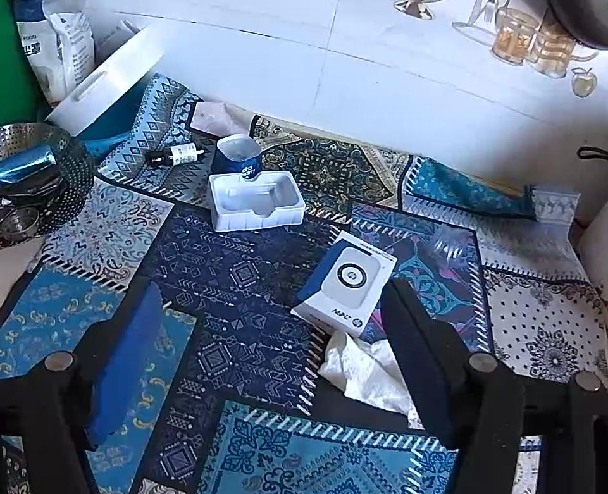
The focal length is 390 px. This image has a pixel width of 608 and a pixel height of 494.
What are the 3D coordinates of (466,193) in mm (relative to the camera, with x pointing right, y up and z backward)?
(252, 75, -562)

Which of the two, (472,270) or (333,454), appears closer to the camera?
(333,454)

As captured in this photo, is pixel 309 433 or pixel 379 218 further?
pixel 379 218

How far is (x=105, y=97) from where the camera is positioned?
1.261 ft

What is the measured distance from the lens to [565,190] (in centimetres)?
46.3

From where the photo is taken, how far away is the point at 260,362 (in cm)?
36.6

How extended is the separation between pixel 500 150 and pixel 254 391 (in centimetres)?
48.0

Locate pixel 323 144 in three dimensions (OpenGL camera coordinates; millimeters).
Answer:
(29, 145, -542)

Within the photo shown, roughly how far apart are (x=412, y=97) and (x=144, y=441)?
0.520 metres

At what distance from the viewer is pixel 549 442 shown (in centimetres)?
6.9

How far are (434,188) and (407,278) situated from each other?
0.186 metres

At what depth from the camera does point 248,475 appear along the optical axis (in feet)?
0.959

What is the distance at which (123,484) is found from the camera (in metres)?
0.259

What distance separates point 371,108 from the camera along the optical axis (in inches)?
20.69

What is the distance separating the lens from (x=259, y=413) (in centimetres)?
33.2

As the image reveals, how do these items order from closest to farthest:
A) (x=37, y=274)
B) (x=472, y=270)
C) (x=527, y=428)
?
(x=527, y=428), (x=37, y=274), (x=472, y=270)

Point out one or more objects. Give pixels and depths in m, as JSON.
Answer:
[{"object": "patterned cloth", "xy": [245, 302], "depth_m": 0.406}]

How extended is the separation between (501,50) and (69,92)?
1.842ft
